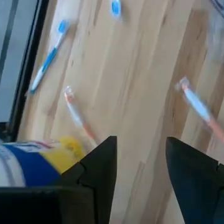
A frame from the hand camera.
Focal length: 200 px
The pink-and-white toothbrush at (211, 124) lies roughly 0.25 meters from the fingertips.
